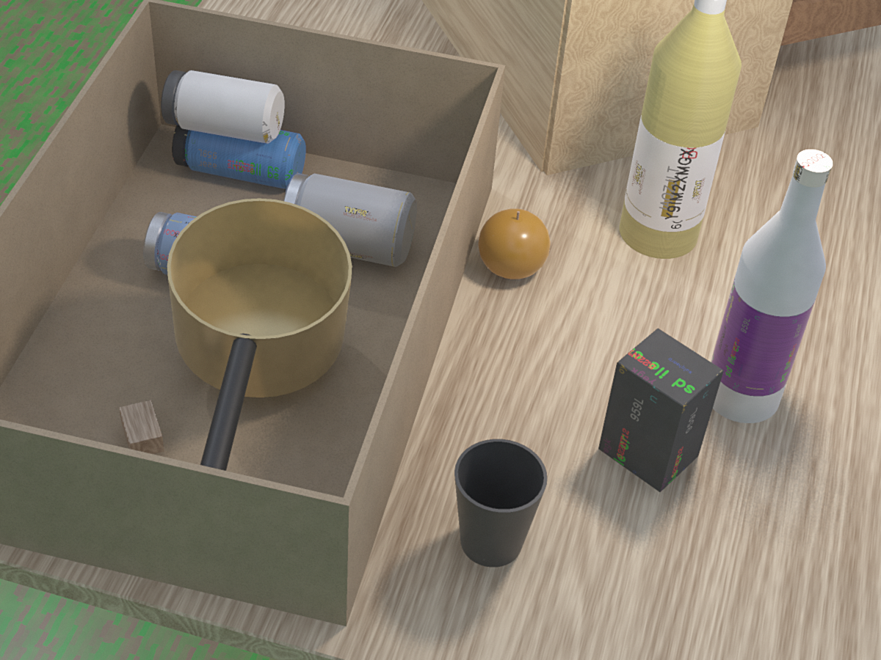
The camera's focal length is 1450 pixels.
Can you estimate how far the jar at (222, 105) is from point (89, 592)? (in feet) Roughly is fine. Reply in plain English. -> Roughly 2 ft in a straight line.
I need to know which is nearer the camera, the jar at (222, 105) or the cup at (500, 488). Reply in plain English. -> The cup is the nearer one.
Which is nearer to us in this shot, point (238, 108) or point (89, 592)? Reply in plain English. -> I'd say point (89, 592).
